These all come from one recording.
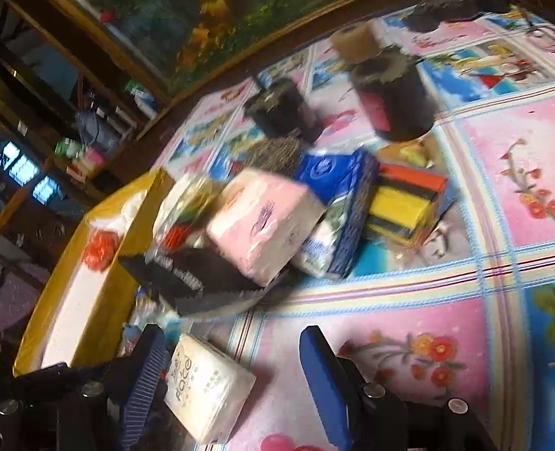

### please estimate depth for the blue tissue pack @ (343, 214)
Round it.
16 centimetres.

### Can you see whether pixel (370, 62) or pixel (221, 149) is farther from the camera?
Pixel (221, 149).

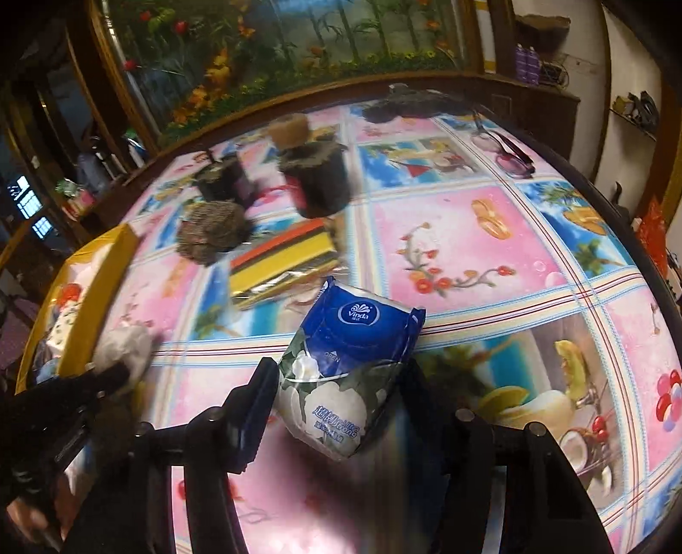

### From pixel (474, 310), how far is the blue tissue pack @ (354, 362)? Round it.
9 centimetres.

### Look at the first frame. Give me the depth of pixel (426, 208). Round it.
15 centimetres.

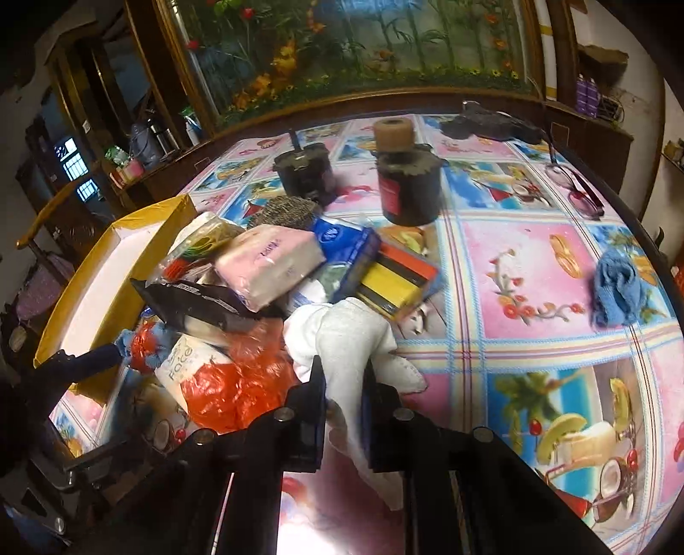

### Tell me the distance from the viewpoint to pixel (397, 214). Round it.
22 centimetres.

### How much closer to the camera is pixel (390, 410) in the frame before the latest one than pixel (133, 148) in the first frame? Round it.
142 centimetres.

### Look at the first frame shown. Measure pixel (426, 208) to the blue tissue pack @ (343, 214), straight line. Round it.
5 centimetres.

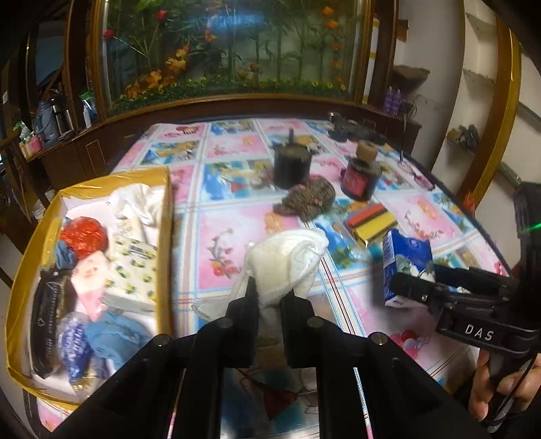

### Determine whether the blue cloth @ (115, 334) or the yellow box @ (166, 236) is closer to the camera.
The blue cloth.

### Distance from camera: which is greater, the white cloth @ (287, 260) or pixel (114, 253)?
Pixel (114, 253).

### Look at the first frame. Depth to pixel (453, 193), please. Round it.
16 centimetres.

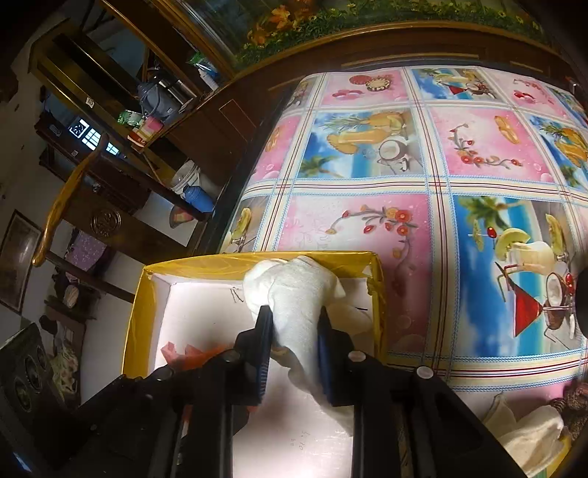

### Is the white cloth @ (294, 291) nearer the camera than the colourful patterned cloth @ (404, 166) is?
Yes.

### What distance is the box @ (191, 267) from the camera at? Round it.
18 centimetres.

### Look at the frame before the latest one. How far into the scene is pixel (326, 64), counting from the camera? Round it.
110 centimetres.

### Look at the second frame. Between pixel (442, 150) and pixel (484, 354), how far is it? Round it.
26 centimetres.

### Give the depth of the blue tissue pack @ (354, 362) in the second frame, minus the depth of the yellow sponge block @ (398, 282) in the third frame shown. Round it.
-6 centimetres.

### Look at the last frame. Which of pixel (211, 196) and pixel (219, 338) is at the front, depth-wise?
Pixel (219, 338).

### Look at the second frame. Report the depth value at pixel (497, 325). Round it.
13 centimetres.

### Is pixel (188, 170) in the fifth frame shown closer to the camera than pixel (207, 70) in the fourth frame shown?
No.

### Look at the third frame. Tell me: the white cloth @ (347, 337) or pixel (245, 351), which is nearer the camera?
The white cloth @ (347, 337).

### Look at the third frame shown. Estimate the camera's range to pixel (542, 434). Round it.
10 centimetres.

